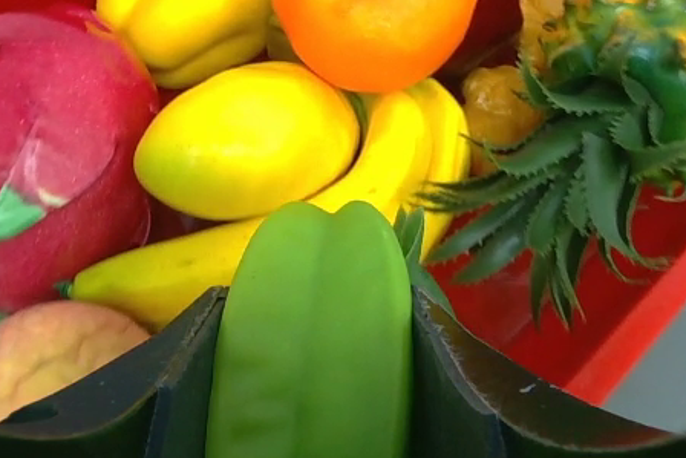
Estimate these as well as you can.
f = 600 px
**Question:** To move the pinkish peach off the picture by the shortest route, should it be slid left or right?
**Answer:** Left.

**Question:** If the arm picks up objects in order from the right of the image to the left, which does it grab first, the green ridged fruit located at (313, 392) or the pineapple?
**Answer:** The pineapple.

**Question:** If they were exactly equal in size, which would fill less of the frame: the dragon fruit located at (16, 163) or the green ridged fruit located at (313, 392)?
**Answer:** The dragon fruit.

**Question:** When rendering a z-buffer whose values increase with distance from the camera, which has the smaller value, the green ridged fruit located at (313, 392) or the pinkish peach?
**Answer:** The green ridged fruit.

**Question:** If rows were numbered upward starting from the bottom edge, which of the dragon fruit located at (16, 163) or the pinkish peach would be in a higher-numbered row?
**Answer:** The dragon fruit.

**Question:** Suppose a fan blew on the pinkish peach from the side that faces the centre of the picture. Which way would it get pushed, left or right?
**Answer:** Left.

